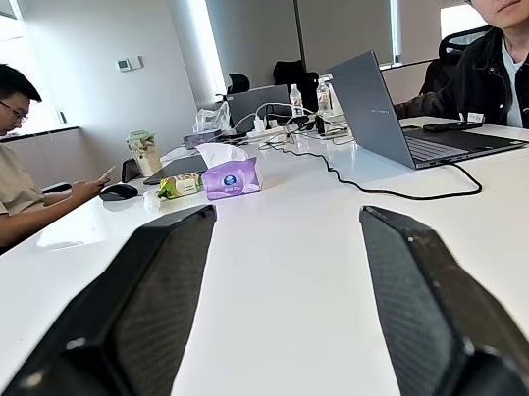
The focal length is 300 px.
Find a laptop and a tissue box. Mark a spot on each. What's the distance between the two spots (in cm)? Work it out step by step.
Laptop: pixel (456, 147), depth ≈ 68.6 cm
Tissue box: pixel (232, 178), depth ≈ 65.9 cm
Offset across the image ≈ 51.8 cm
Depth offset = 68.6 − 65.9 = 2.7 cm
Distance = √(offset across the image² + depth offset²) = √(51.8² + 2.7²) = 51.9 cm
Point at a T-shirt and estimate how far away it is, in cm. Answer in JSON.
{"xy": [10, 191], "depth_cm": 104.0}
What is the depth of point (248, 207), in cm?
59.2
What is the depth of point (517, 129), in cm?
77.8
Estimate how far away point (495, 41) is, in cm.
87.3
